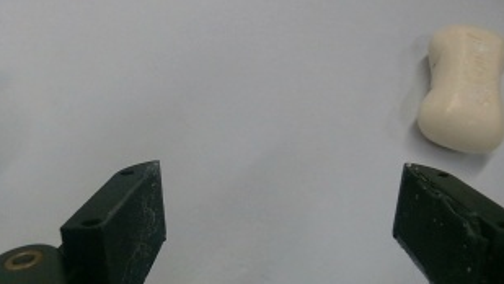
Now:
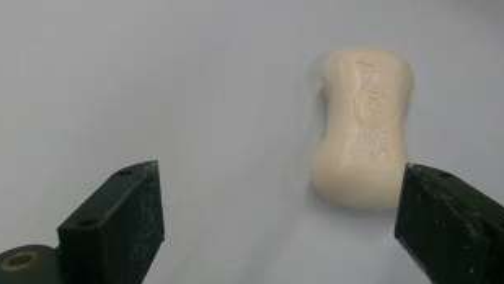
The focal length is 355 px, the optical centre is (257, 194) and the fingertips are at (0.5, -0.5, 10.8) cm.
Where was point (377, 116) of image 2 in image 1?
[482, 76]
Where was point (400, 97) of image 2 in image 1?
[499, 66]
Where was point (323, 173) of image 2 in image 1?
[433, 112]
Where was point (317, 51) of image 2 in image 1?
[422, 30]
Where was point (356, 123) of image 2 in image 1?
[464, 77]
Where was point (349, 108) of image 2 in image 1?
[459, 66]
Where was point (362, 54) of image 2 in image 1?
[472, 30]
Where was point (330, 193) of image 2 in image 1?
[437, 129]
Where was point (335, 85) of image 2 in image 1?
[445, 51]
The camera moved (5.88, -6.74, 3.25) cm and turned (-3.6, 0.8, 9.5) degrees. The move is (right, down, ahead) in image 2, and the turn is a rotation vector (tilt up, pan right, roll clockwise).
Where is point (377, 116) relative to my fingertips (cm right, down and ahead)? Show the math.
Match in image 1: (482, 76)
Lens distortion: small
With the camera's turn undone = (482, 76) rotated by (3.6, -0.8, -9.5) degrees = (456, 16)
Disparity in y = 16 - 116 = -100 px
Pixels from centre = 16 - 194 = -178 px
Depth = (focal length · move down - pixels from centre · move ahead) / disparity = (355 · (-6.74) - (-178) · 3.25) / (-100) = (-2392.7 - (-578.5)) / (-100) = -1814.2 / (-100) = 18.1 cm
Right of the camera = (x - centre x) · depth / focal length = (377 - 257) · 18.1 / 355 = 6.1 cm
Down from the camera = (y - centre y) · depth / focal length = (116 - 194) · 18.1 / 355 = -4.0 cm
From the fingertips = (right, down, depth) - fingertips = (6.1, -4.0, 18.1) - (0.5, -0.5, 10.8) = (5.6, -3.5, 7.3) cm
If I closed now, would that point be between the fingertips? no
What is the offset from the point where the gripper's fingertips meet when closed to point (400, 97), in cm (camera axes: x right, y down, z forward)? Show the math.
Match in image 1: (499, 66)
Lens distortion: small
With the camera's turn undone = (499, 66) rotated by (3.6, -0.8, -9.5) degrees = (472, 3)
Disparity in y = 3 - 97 = -94 px
Pixels from centre = 3 - 194 = -191 px
Depth = (focal length · move down - pixels from centre · move ahead) / disparity = (355 · (-6.74) - (-191) · 3.25) / (-94) = (-2392.7 - (-620.75)) / (-94) = -1771.95 / (-94) = 18.9 cm
Right of the camera = (x - centre x) · depth / focal length = (400 - 257) · 18.9 / 355 = 7.6 cm
Down from the camera = (y - centre y) · depth / focal length = (97 - 194) · 18.9 / 355 = -5.2 cm
From the fingertips = (right, down, depth) - fingertips = (7.6, -5.2, 18.9) - (0.5, -0.5, 10.8) = (7.1, -4.7, 8.1) cm
If I closed now, would that point be between the fingertips? no
